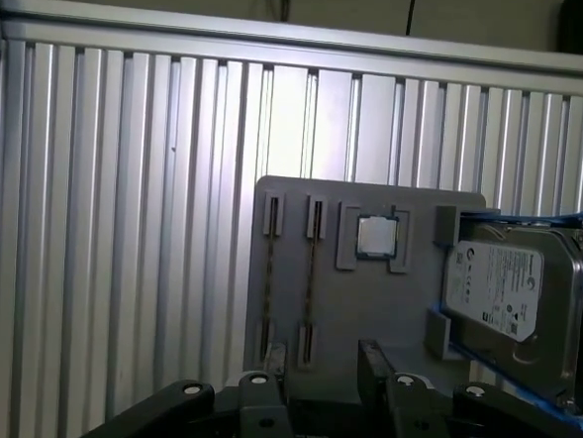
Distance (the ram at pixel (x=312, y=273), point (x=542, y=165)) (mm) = 237
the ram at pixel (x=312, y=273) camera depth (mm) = 337
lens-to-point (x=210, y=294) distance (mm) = 344
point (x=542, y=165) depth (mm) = 358
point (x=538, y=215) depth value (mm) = 359
